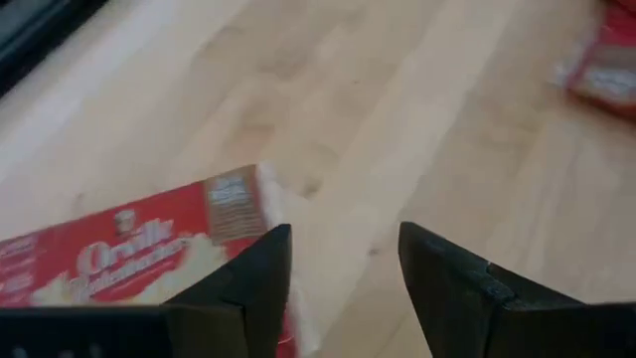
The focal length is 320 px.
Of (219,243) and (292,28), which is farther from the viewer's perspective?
(292,28)

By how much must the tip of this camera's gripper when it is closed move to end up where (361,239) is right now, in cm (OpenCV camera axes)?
(1.2, 1.2, 6.8)

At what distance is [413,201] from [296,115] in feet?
0.302

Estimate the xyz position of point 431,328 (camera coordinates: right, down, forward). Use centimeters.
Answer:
(2.9, 3.8, 8.4)

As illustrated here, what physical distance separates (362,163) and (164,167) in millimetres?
126

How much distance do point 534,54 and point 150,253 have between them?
266mm

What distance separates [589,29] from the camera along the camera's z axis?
0.698 ft

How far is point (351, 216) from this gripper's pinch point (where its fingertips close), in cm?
7.3

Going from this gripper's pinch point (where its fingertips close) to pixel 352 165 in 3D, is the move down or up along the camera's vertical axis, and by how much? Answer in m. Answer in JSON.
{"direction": "up", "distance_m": 0.029}

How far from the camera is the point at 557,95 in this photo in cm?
19.8

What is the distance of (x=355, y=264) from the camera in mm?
173

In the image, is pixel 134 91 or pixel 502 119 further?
pixel 134 91

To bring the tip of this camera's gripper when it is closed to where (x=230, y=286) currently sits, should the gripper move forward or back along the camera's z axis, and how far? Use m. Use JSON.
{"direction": "back", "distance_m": 0.047}

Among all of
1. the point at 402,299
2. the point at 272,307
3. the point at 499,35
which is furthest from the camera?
the point at 499,35

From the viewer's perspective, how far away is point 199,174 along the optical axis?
0.202 metres

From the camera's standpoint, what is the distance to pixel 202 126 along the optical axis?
8.47 inches

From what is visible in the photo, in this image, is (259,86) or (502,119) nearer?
(502,119)

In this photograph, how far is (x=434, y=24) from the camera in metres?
0.229

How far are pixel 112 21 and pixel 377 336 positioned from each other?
0.308 meters

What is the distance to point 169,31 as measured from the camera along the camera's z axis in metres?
0.252

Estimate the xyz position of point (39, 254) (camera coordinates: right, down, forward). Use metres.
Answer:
(-0.157, 0.040, 0.177)

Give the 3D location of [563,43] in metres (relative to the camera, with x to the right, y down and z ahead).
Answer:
(0.162, -0.092, 0.211)

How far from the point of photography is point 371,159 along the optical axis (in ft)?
0.638

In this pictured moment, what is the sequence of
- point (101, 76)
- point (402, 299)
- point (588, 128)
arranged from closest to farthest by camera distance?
point (402, 299) < point (588, 128) < point (101, 76)

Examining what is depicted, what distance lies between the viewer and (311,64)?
0.743 ft

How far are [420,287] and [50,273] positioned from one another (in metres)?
0.194

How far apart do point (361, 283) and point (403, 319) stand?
2.7cm
